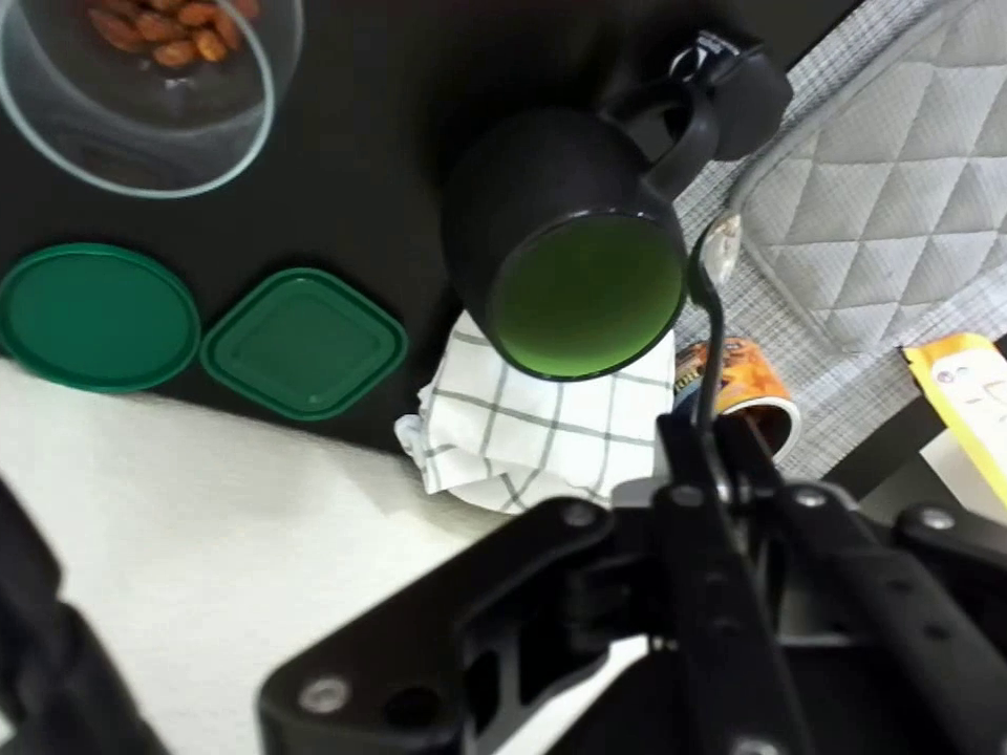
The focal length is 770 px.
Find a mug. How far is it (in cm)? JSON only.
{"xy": [561, 227], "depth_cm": 29.4}
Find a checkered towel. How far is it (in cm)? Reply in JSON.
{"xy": [515, 438], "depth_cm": 44.1}
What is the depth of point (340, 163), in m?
0.358
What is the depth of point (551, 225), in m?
0.294
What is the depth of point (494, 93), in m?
0.355
